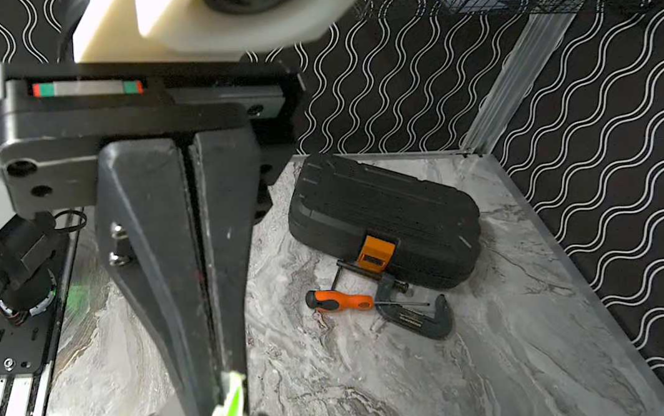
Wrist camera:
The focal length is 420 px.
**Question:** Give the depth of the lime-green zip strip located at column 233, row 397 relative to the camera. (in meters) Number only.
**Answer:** 0.107

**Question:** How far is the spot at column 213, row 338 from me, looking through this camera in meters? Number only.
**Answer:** 0.111

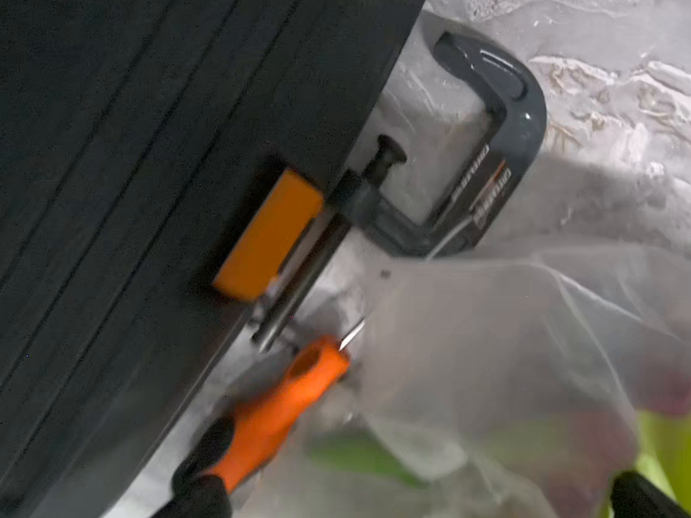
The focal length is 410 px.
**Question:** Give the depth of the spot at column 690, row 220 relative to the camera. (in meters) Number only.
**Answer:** 0.166

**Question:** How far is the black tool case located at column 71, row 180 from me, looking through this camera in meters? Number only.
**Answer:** 0.117

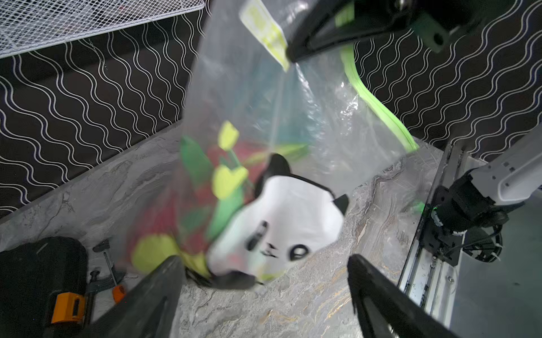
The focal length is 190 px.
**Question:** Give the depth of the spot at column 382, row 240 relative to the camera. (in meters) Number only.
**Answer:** 0.437

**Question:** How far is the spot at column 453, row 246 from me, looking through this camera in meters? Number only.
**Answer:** 0.423

